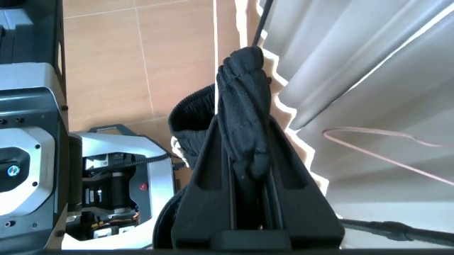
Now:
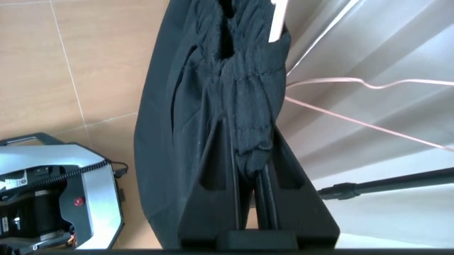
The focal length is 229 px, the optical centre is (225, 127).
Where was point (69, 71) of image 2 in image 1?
[145, 70]
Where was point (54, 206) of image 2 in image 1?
[125, 187]
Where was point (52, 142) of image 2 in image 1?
[127, 133]
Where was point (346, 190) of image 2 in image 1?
[397, 231]
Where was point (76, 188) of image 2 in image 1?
[142, 174]
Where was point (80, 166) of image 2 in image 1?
[146, 157]
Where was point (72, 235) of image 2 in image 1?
[136, 212]
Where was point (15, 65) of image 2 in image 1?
[106, 64]
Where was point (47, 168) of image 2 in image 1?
[122, 154]
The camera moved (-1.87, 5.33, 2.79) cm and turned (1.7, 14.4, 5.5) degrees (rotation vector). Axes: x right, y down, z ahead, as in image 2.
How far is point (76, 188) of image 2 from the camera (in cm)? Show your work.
Same point in image 1: (142, 174)
Lens distortion: small
Corrected for the turn = (142, 174) rotated by (-1.7, -14.4, -5.5) degrees = (74, 200)
Parallax in y = 200 - 188 = 12 px
Pixels from centre = 200 - 127 = 73 px
Depth = (focal length × move down - pixels from centre × move ahead) / parallax = (229 × 5.33 - 73 × 2.79) / 12 = (1220.57 - 203.67) / 12 = 1016.9 / 12 = 84.7 cm
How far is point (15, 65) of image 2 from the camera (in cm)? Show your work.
Same point in image 1: (106, 64)
Lens distortion: too large to triangulate
Depth by eye ≈ 116.3 cm
